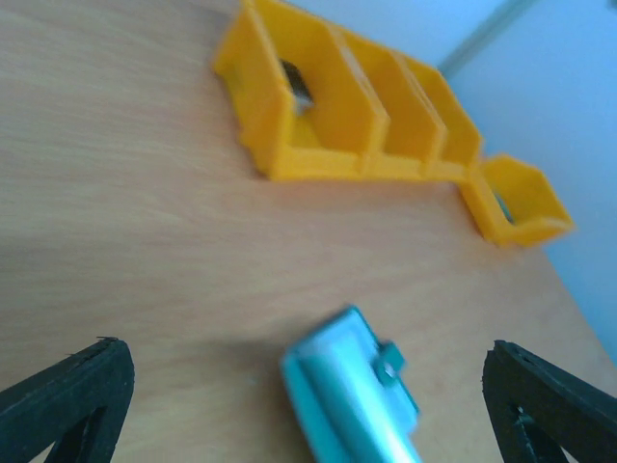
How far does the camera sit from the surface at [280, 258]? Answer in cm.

30.8 cm.

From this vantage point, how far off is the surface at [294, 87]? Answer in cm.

That's 40.4 cm.

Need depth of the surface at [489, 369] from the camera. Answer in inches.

The depth is 3.6 in.

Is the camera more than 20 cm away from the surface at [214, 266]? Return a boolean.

true

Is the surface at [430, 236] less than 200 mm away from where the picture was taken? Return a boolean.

false

